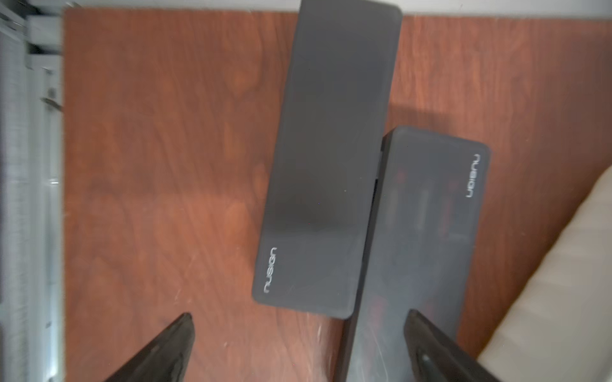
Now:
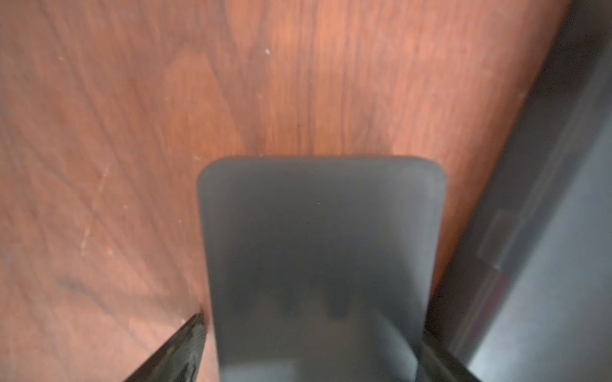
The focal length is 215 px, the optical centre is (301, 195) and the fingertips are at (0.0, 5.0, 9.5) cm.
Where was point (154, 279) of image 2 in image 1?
[211, 316]
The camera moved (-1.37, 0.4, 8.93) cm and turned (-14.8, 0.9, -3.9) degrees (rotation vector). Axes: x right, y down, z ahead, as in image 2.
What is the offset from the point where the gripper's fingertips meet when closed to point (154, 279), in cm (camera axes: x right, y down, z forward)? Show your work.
Match in image 1: (211, 316)
Lens distortion: small
With the camera's turn undone = (211, 316) rotated by (14.8, -0.9, 3.9) degrees = (210, 246)
Shift in x = 210 - 154 = 56 px
Pixels from centre = 210 - 301 = -91 px
Depth = (focal length * move right - pixels from centre * move ahead) / shift = (215 * (-1.37) - (-91) * 8.93) / 56 = (-294.55 - (-812.63)) / 56 = 518.08 / 56 = 9.3 cm
Right of the camera: about -6.3 cm
Down from the camera: about 3.4 cm
From the fingertips = (right, down, depth) - fingertips = (-6.3, 3.4, 9.3) - (0.0, 5.0, 9.5) = (-6.3, -1.6, -0.2) cm
If I closed now, would that point be between the fingertips? no
